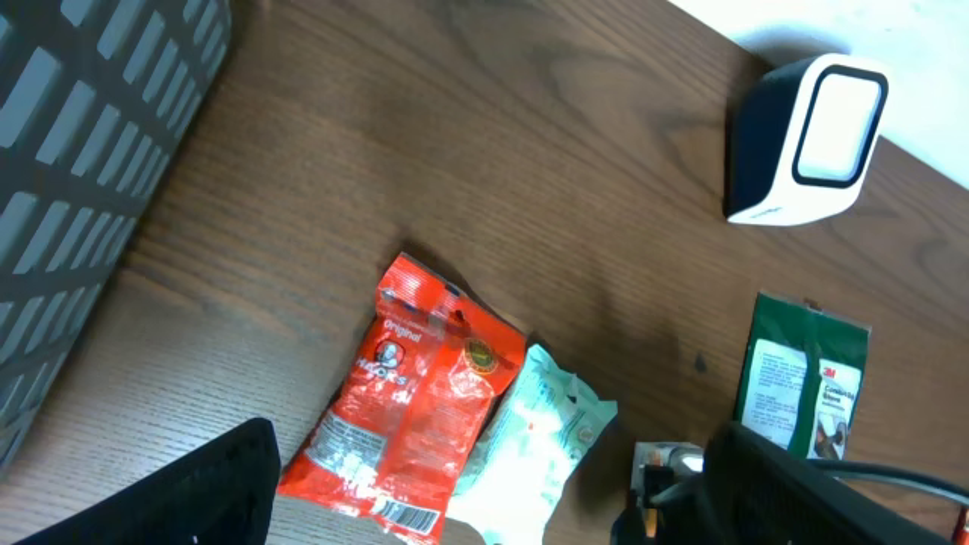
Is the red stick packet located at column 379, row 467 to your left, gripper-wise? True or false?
true
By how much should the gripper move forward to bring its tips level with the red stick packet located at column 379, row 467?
5.7 inches
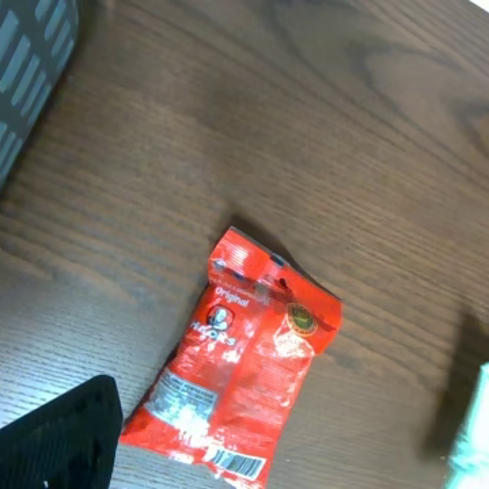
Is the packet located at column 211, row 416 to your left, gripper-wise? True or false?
true
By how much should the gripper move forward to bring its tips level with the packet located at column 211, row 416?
5.7 inches
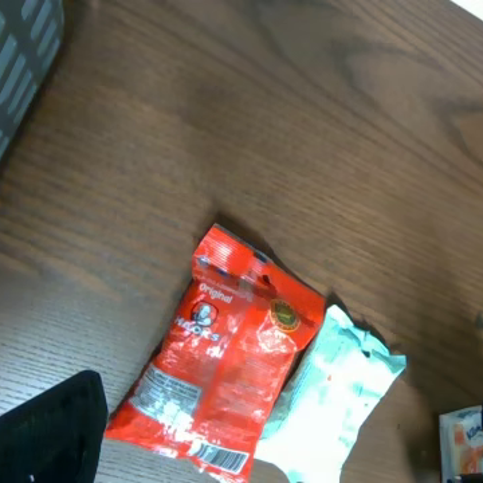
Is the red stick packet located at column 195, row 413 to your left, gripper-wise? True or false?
true
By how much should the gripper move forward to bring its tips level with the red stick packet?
5.7 inches
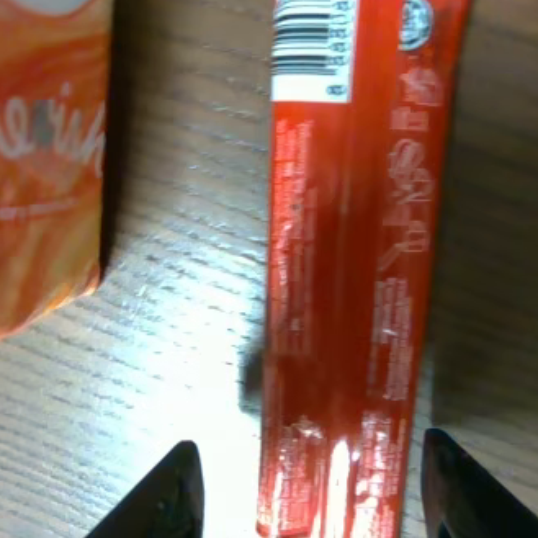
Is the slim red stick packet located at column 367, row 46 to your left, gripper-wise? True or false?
false
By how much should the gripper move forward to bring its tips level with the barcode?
0.6 inches
